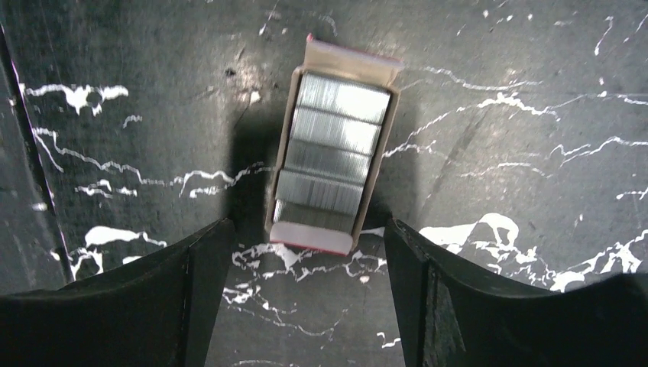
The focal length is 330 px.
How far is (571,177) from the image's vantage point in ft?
0.470

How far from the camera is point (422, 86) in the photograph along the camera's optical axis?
13.2cm

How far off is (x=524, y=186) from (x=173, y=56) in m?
0.158

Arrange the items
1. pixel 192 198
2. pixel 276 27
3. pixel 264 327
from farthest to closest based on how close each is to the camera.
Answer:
pixel 264 327 → pixel 192 198 → pixel 276 27

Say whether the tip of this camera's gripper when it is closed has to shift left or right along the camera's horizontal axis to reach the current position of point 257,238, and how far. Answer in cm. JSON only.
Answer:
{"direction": "left", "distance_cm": 2.3}

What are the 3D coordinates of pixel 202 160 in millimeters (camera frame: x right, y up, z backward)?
(-53, 11, -144)

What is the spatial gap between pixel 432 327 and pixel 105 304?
0.248 ft

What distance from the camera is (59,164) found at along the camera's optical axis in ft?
0.477

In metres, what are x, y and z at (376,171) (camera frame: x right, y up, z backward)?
(0.022, 0.007, -0.142)

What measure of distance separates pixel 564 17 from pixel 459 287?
0.385 ft

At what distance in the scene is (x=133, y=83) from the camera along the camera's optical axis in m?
0.134

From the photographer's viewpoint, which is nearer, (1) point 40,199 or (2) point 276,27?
(2) point 276,27

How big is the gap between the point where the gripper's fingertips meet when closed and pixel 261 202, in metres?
0.023

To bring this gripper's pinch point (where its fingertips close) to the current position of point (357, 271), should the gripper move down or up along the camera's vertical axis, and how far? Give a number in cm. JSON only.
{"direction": "down", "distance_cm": 2.3}

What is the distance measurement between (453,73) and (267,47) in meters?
0.074

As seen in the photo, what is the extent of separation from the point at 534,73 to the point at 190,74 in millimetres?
137

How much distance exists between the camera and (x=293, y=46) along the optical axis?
128mm

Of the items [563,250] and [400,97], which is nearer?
[400,97]

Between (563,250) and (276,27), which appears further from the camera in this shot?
(563,250)

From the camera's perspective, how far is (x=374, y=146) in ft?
0.419

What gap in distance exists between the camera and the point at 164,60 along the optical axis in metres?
0.131

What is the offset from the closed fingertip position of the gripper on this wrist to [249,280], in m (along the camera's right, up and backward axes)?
(-0.029, -0.028, -0.014)

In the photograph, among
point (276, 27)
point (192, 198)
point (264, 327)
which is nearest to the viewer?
point (276, 27)

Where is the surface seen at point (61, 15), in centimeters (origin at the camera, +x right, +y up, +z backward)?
(-10.1, 6.6, -12.6)

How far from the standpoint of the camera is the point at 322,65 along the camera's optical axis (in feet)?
0.399

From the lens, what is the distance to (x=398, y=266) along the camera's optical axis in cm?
12.2

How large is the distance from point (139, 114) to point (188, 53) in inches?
1.32
